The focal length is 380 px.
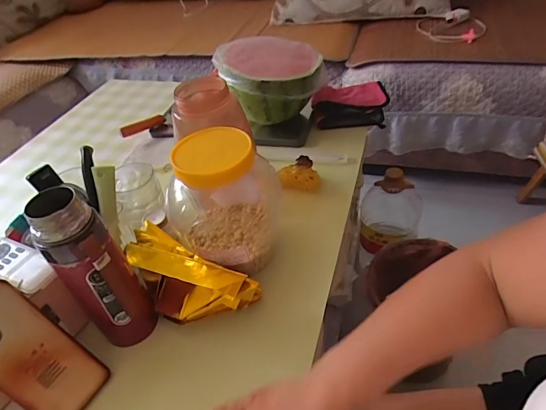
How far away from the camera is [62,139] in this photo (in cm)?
87.2

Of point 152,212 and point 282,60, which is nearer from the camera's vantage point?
point 152,212

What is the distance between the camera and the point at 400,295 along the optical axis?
15.28 inches

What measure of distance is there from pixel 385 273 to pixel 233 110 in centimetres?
48.6

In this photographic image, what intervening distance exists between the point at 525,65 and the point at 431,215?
1.659ft

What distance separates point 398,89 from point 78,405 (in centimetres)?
105.2

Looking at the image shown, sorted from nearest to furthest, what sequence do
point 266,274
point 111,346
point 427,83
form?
point 111,346, point 266,274, point 427,83

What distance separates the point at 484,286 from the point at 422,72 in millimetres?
895

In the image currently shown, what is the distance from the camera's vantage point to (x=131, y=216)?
1.979ft

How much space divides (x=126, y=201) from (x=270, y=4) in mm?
1468

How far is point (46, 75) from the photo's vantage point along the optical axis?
141.1 cm

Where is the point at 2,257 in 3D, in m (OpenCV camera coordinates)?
(-0.325, 0.063, 0.474)

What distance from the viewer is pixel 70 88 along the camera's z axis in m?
1.489

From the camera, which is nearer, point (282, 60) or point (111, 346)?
point (111, 346)

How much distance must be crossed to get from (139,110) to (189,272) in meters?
0.606

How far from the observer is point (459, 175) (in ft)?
4.222

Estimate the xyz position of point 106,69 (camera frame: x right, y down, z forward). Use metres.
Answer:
(-0.617, -0.503, 1.450)

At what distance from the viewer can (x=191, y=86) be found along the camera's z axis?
560mm

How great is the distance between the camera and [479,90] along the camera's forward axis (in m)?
1.058

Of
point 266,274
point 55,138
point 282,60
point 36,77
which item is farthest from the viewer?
point 36,77

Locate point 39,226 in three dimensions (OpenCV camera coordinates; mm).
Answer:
(-215, 20, 361)

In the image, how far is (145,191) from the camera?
59.3 cm

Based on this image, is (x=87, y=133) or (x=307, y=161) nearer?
(x=307, y=161)
